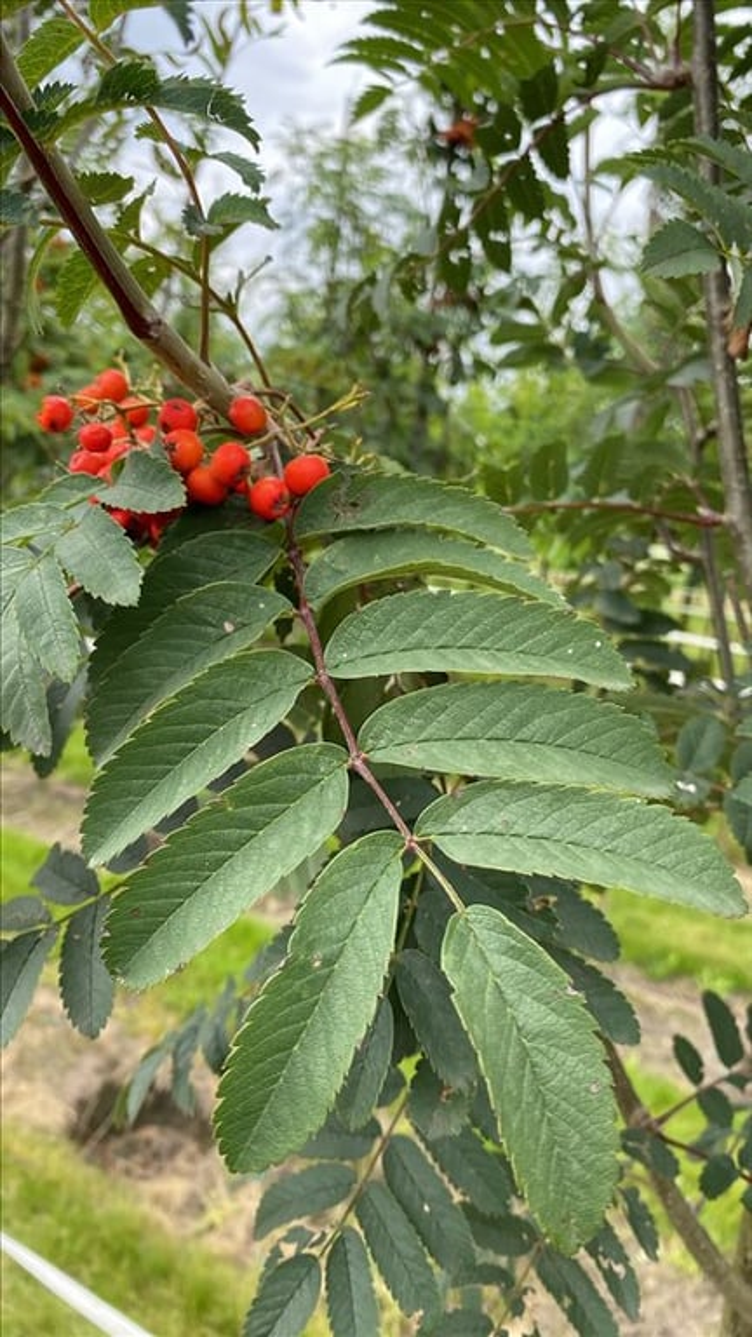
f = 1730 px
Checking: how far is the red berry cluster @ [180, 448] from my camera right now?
Approximately 0.372 m.
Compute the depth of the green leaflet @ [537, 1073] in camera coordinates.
That's 0.284 m.
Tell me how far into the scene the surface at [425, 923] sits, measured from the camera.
Around 0.355 m.
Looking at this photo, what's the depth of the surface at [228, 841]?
Somewhere near 0.310 m.
